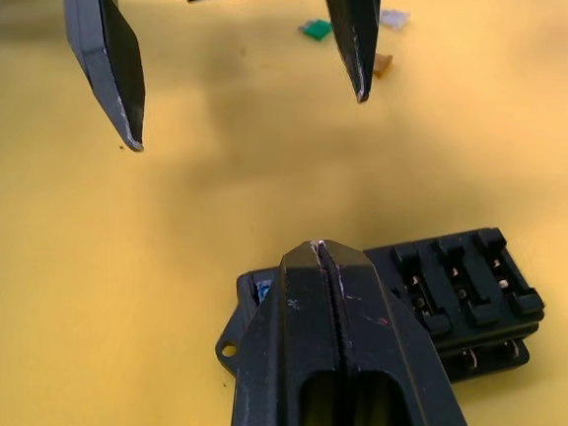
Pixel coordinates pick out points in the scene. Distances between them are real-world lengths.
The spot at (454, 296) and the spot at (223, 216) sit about 92 mm from each other.
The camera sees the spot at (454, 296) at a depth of 121 mm.
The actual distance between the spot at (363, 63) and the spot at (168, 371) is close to 117 mm.
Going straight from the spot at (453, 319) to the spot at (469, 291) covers 13 mm.
